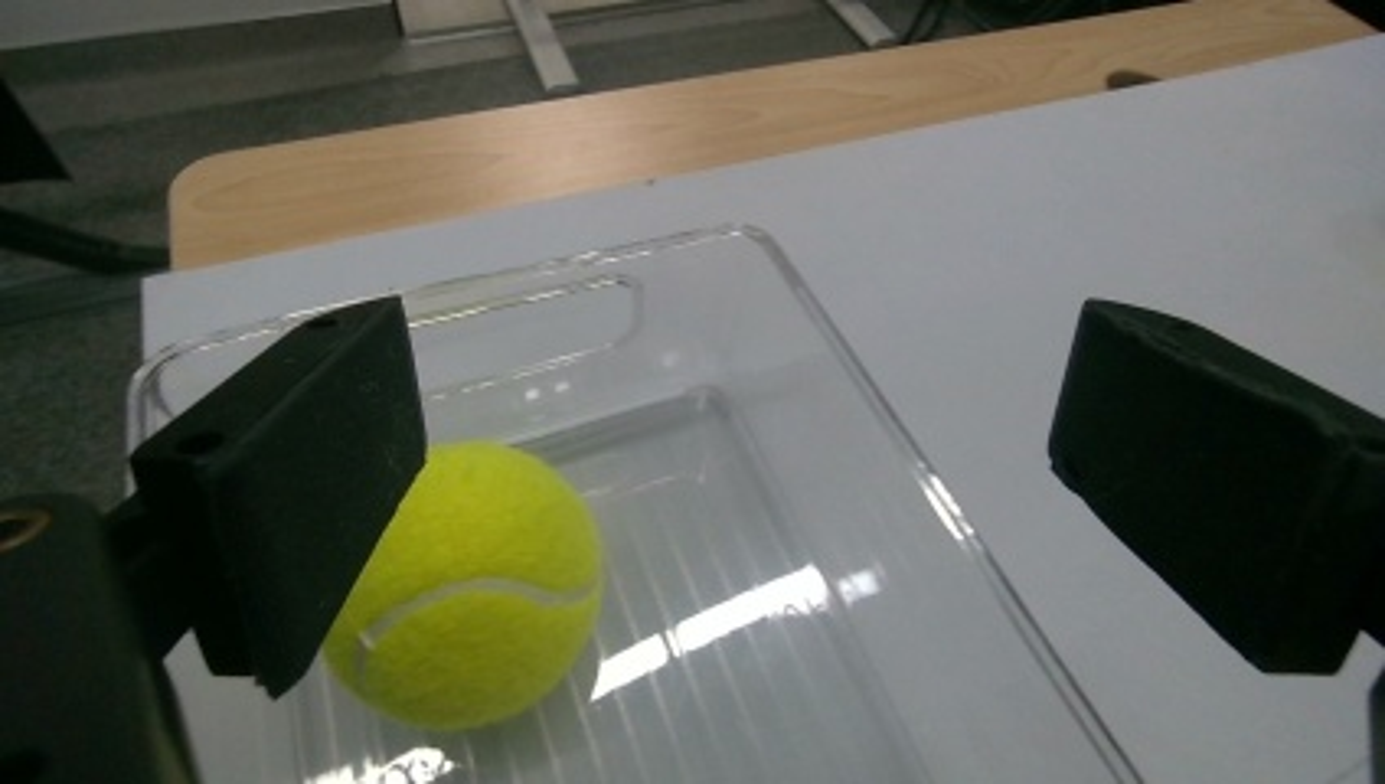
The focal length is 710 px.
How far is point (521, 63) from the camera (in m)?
1.531
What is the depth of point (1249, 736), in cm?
20.5
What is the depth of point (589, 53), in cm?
158.1
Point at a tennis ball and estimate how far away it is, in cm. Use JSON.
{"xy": [465, 625], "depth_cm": 14.1}
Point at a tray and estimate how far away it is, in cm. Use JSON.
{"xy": [821, 648], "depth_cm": 20.6}
